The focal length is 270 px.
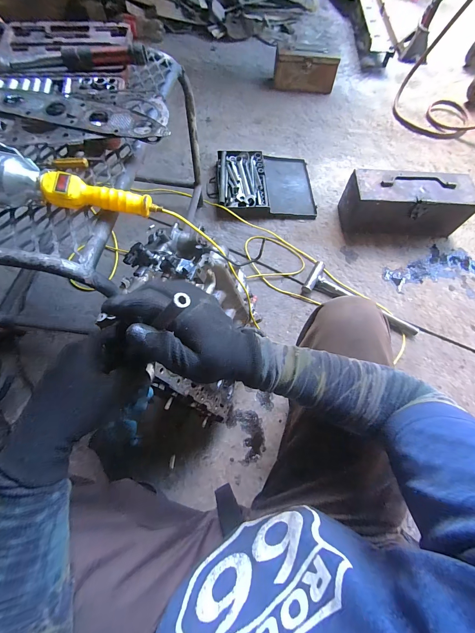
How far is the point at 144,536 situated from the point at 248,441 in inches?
16.76

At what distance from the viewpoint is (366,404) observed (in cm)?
31.1

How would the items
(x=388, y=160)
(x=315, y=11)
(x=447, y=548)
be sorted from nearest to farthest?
(x=447, y=548) < (x=388, y=160) < (x=315, y=11)

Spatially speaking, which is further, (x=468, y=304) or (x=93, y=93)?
(x=468, y=304)

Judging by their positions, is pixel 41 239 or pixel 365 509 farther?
pixel 41 239

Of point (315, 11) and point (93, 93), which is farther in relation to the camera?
point (315, 11)

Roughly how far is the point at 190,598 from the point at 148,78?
0.922 metres

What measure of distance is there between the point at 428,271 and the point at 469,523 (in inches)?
41.91

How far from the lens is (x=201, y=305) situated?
27.7cm

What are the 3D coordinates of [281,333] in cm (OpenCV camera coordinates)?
(15.0, 5.2, 91.7)

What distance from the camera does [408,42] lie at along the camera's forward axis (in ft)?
5.355

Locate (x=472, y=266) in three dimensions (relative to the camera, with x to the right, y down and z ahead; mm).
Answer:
(954, -208, 1071)

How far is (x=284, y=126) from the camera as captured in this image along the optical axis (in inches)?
52.50

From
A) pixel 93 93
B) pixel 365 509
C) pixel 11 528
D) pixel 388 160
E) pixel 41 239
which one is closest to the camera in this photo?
pixel 11 528

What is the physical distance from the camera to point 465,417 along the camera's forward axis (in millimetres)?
267

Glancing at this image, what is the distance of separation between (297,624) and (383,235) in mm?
1107

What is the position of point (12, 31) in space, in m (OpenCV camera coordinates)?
(-0.509, -0.648, 0.606)

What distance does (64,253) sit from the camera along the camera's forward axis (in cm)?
42.7

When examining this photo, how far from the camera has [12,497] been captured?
23.9 centimetres

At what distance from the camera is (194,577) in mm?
346

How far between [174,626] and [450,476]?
0.305 meters

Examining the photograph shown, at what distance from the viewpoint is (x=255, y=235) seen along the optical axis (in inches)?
41.44

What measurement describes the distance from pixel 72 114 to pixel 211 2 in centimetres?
208.2
